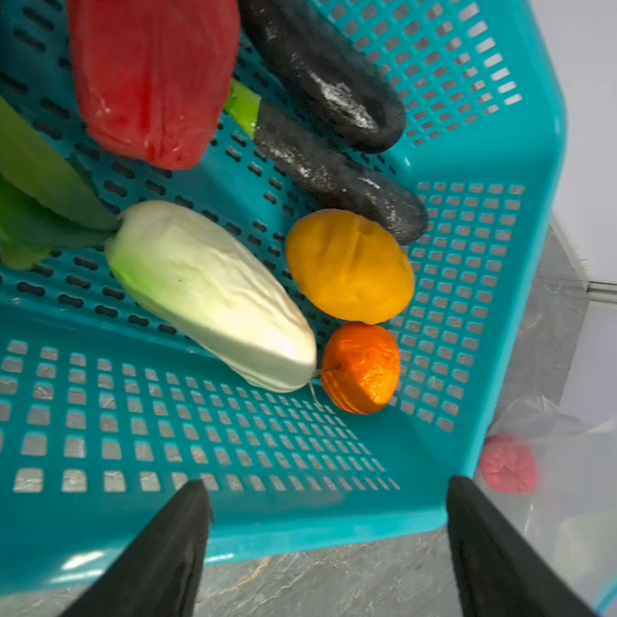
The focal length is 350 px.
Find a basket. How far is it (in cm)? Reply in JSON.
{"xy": [25, 412], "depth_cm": 10.9}
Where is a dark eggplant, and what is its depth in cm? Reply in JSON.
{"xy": [333, 82], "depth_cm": 18.6}
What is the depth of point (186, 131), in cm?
13.9
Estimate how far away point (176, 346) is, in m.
0.193
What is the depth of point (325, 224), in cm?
19.7
